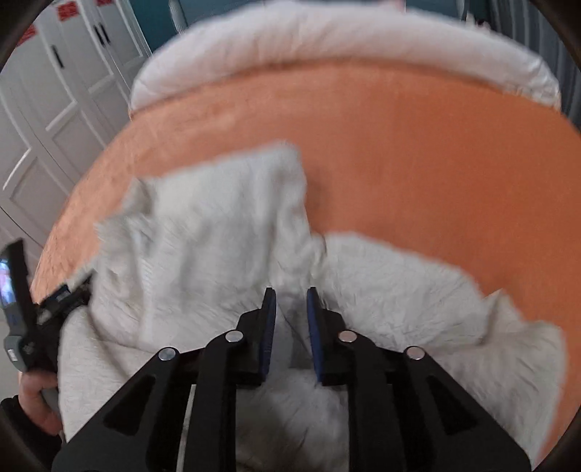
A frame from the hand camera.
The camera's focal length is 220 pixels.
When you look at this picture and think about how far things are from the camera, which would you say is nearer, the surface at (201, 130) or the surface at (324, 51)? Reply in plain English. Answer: The closer one is the surface at (201, 130).
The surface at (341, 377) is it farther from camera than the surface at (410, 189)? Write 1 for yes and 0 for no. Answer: 0
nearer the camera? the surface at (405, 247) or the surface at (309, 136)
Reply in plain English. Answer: The surface at (405, 247) is the nearer one.
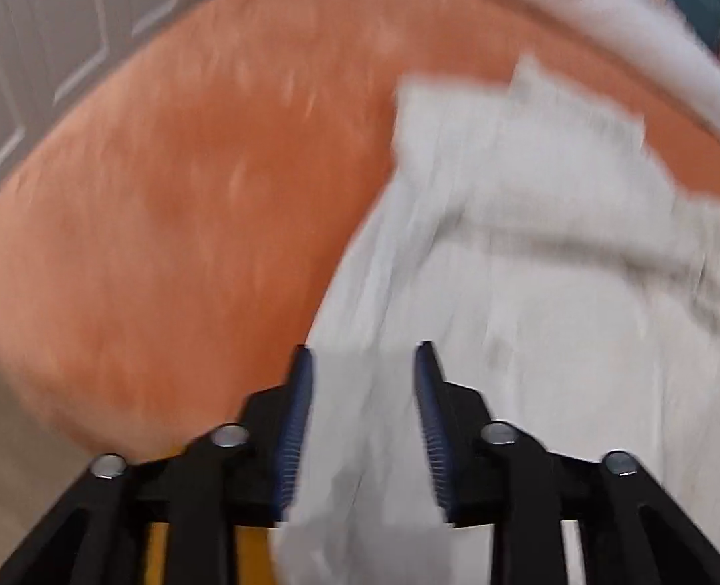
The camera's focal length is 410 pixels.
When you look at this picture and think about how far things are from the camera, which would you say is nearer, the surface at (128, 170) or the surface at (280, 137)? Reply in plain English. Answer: The closer one is the surface at (128, 170).
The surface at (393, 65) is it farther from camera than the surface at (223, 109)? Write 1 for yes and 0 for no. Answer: 1
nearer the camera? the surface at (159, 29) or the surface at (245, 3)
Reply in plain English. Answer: The surface at (245, 3) is the nearer one.
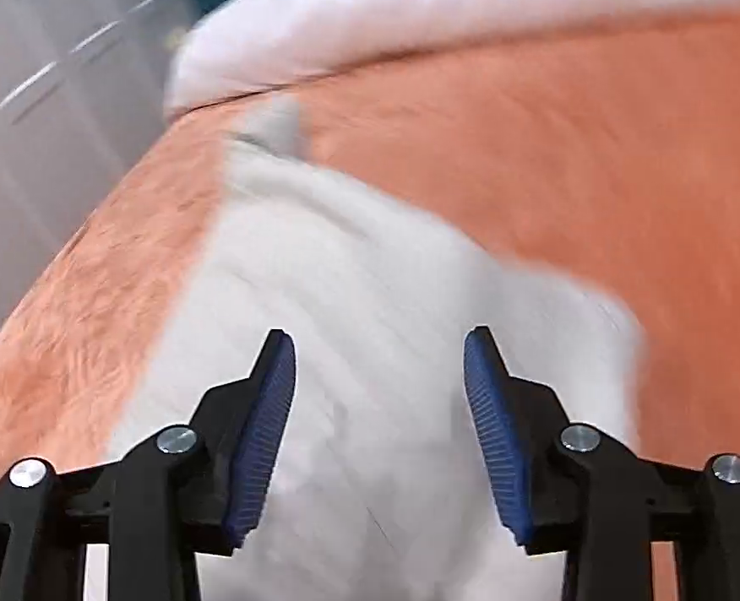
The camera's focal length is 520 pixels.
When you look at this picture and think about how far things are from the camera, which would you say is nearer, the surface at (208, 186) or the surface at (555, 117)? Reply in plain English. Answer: The closer one is the surface at (555, 117).
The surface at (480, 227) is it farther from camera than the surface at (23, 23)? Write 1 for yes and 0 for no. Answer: 0
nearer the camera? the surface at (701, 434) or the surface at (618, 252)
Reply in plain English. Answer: The surface at (701, 434) is the nearer one.
